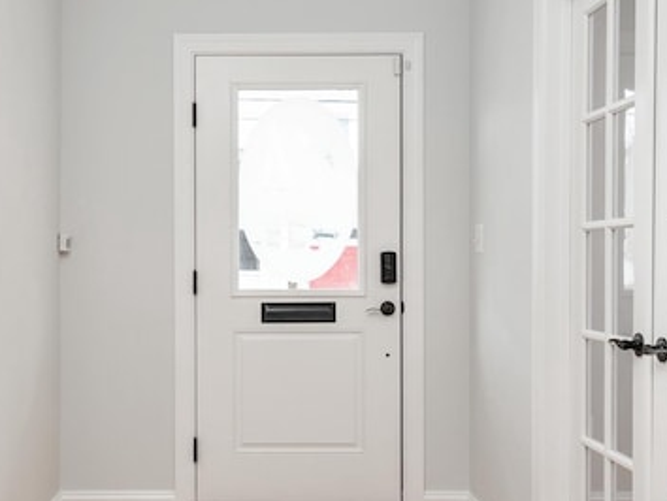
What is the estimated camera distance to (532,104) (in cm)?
299

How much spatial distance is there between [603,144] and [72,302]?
7.40 ft

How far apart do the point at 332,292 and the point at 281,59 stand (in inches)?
41.6

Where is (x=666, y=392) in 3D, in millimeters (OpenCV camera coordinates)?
(823, 359, 2227)

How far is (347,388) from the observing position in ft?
12.4

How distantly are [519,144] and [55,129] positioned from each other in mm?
1902

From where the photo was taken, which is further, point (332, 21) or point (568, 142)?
point (332, 21)

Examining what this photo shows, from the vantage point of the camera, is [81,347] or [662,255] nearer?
[662,255]

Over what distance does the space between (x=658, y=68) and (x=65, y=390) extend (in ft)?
8.66

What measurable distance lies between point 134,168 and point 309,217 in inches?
31.8

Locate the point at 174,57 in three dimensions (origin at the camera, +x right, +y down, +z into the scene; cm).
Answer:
(-71, -85, 376)

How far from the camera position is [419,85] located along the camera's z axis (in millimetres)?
3856

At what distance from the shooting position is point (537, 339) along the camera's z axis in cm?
287

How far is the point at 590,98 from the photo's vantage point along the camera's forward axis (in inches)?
108

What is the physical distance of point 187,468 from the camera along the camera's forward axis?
3699mm

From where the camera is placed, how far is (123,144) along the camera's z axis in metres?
3.72

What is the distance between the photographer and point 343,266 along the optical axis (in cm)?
381

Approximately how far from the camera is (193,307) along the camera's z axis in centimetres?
372

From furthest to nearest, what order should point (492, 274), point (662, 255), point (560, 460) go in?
point (492, 274), point (560, 460), point (662, 255)

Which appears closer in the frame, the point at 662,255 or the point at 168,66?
the point at 662,255

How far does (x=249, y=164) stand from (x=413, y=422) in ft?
4.45

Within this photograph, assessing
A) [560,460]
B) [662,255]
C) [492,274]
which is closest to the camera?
[662,255]

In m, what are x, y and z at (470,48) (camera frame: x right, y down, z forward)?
(0.59, -0.88, 3.89)
